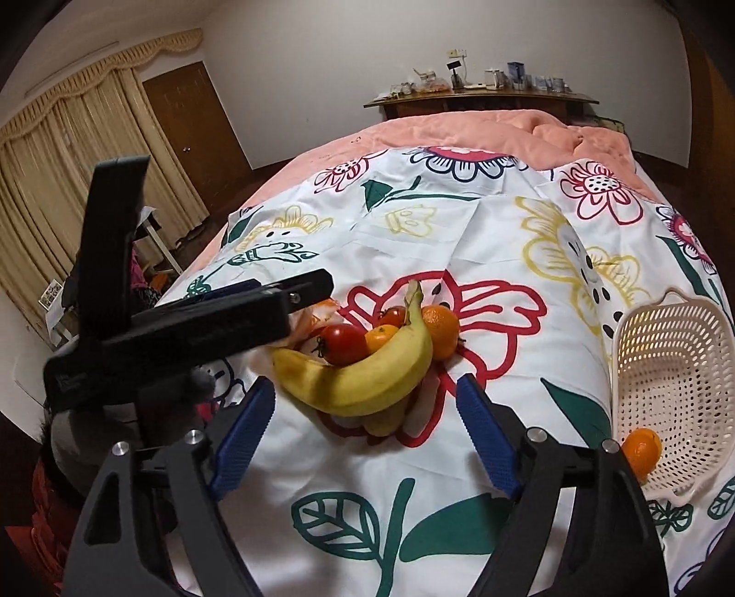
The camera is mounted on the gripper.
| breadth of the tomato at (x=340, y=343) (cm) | 3.1 |
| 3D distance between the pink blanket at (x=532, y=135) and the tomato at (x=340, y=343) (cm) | 77.5 |
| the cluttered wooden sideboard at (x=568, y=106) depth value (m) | 1.354 |
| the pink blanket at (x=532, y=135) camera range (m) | 0.566 |
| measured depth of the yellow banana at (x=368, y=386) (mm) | 151 |
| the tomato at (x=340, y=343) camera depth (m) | 0.170 |
